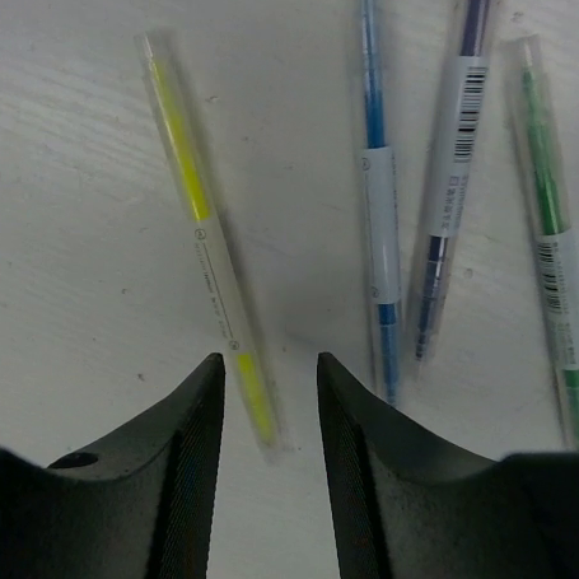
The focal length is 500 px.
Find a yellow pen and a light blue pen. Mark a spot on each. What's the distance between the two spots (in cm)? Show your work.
Yellow pen: at (168, 102), depth ≈ 14.5 cm
Light blue pen: at (377, 155), depth ≈ 13.9 cm
Difference across the image ≈ 6.2 cm
Depth difference = 14.5 - 13.9 = 0.6 cm
Straight-line distance = √(difference across the image² + depth difference²) = √(6.2² + 0.6²) = 6.2 cm
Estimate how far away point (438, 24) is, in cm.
12.9
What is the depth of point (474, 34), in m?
0.13
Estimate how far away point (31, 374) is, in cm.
19.6
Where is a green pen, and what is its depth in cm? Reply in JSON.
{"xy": [538, 146], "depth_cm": 13.8}
